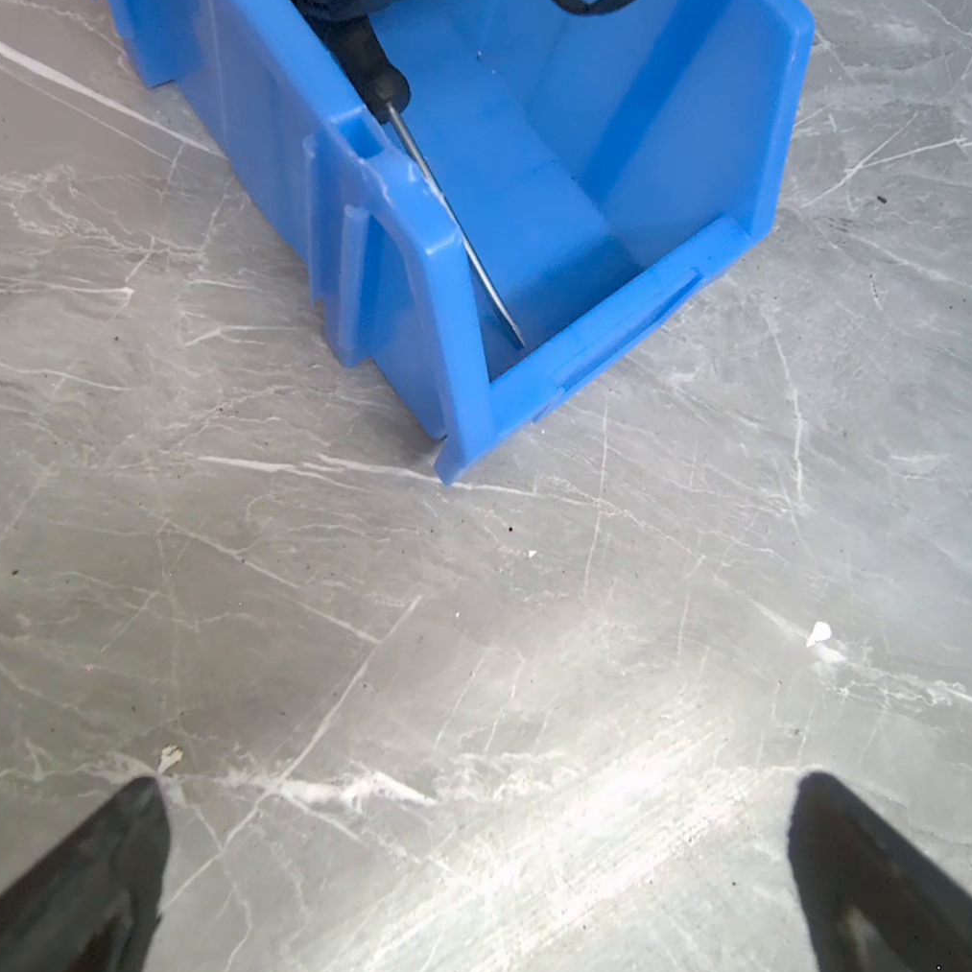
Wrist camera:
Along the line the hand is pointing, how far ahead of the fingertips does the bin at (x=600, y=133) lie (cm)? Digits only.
23.9

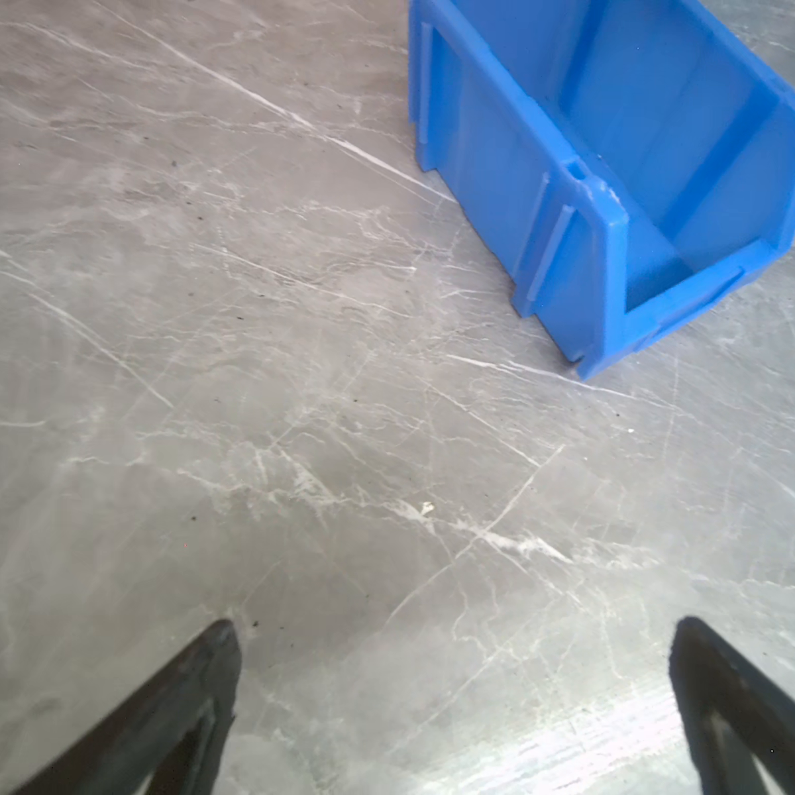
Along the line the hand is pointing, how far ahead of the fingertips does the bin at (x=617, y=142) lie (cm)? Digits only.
32.9

